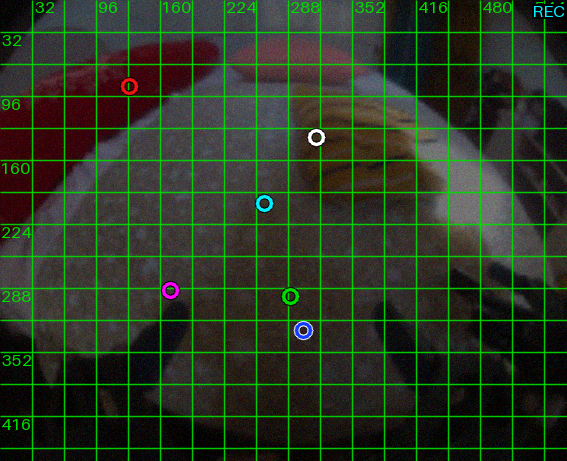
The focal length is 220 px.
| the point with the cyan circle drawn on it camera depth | 20.5 centimetres. |
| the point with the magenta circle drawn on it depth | 14.6 centimetres. |
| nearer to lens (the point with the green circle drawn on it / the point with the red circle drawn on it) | The point with the green circle drawn on it. |
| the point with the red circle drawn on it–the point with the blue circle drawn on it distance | 54.6 centimetres. |
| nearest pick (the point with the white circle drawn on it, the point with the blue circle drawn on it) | The point with the blue circle drawn on it. |
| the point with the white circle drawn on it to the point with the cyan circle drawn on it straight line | 8.7 centimetres. |
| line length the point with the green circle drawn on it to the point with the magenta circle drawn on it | 9.0 centimetres. |
